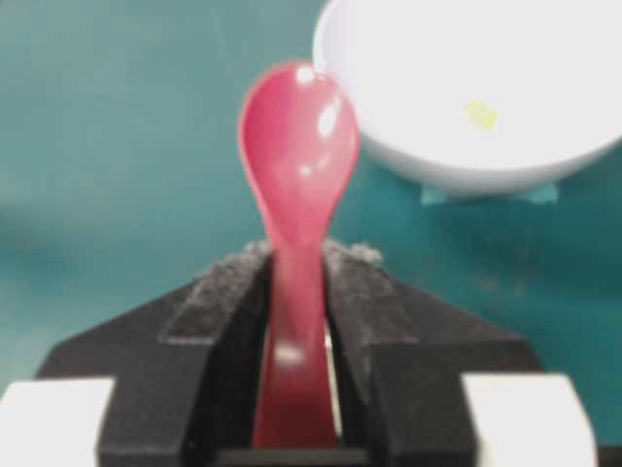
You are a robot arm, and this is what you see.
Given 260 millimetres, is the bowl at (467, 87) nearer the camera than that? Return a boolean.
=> False
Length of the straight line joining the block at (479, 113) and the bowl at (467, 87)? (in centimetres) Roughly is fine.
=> 3 centimetres.
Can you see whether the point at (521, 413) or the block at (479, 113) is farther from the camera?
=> The block at (479, 113).
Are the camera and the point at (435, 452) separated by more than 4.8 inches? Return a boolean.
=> False
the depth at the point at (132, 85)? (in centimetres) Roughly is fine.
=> 39 centimetres.
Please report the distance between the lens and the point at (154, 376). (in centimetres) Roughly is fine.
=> 8 centimetres.
